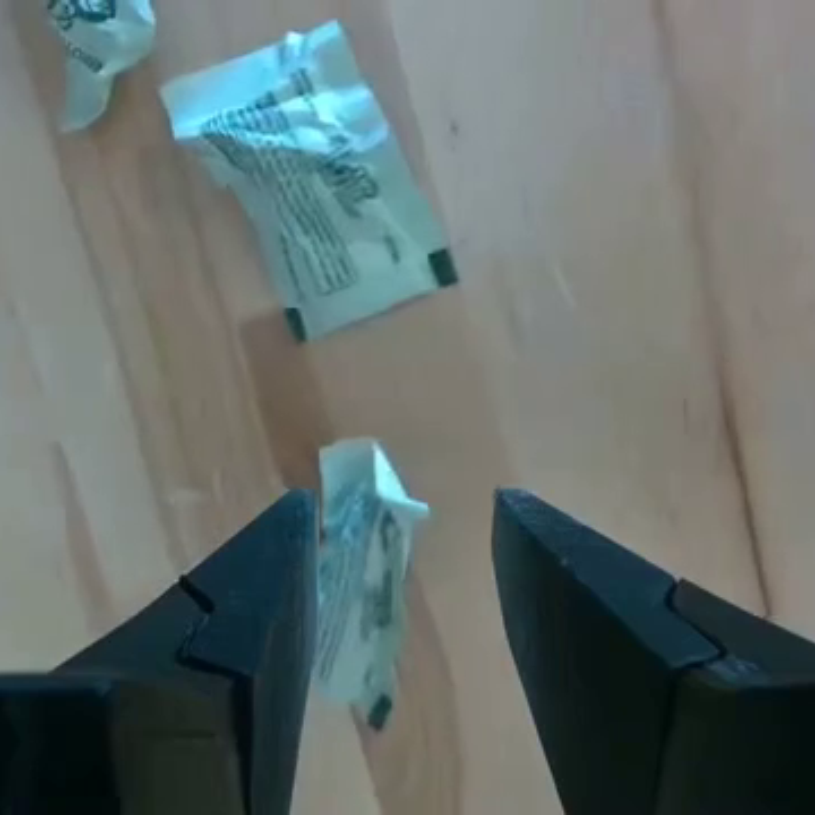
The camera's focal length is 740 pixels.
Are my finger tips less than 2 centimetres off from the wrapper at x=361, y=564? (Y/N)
N
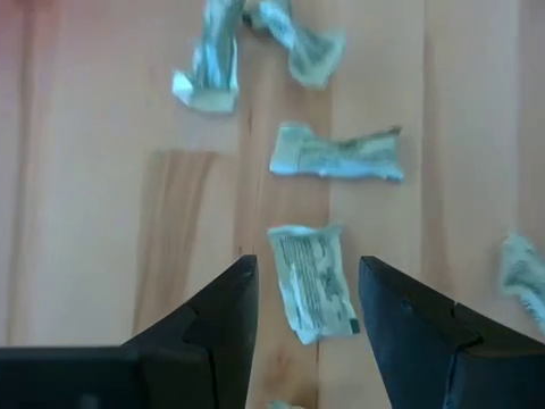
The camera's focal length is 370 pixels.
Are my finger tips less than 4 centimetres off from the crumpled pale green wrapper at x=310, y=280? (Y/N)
N
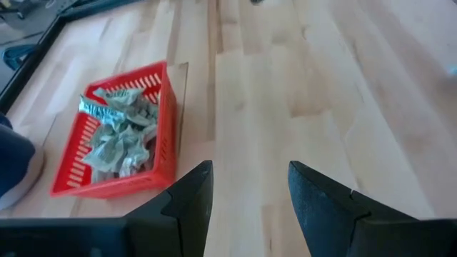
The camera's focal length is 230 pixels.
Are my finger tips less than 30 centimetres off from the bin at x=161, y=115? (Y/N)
Y
